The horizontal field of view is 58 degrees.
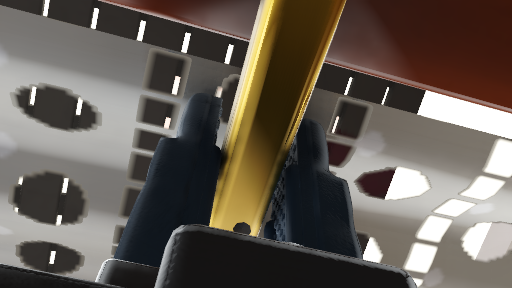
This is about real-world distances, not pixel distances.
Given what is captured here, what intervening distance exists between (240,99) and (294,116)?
1.4cm

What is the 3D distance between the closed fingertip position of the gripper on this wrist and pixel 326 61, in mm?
39

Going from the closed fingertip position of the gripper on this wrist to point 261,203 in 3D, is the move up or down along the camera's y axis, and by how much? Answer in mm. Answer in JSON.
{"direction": "down", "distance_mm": 18}

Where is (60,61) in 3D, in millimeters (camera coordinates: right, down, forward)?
(-60, -25, 144)

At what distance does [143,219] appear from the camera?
97 mm

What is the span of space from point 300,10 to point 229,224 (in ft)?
0.220

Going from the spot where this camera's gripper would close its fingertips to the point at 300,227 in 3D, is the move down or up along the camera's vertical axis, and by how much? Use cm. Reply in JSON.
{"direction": "down", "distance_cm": 2.0}

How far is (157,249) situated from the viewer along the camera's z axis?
0.091 meters

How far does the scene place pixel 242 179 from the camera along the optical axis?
0.417 feet

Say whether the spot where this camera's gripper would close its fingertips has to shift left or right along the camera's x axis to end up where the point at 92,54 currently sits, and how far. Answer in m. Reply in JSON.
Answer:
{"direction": "left", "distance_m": 0.048}

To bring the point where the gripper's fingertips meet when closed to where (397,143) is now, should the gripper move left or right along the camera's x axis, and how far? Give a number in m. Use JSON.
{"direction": "right", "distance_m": 0.053}

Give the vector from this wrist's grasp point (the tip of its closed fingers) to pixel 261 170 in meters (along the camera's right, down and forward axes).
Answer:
(0.004, 0.008, -0.033)

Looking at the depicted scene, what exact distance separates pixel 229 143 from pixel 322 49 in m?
0.035

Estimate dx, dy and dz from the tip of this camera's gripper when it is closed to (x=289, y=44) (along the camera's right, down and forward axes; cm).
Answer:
(1.0, -2.1, -5.5)

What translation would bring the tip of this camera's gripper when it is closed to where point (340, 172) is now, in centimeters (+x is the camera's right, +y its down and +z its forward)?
(3.5, 1.2, 2.2)

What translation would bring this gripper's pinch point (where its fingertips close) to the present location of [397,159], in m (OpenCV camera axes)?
(0.055, 0.007, 0.014)

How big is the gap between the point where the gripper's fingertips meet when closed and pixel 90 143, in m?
0.062

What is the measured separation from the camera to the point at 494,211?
19.8cm

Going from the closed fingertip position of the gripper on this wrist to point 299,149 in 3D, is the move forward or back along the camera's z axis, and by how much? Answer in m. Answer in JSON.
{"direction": "back", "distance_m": 0.023}

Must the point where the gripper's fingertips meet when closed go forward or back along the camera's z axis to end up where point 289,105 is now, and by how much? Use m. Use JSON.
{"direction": "back", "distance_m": 0.045}
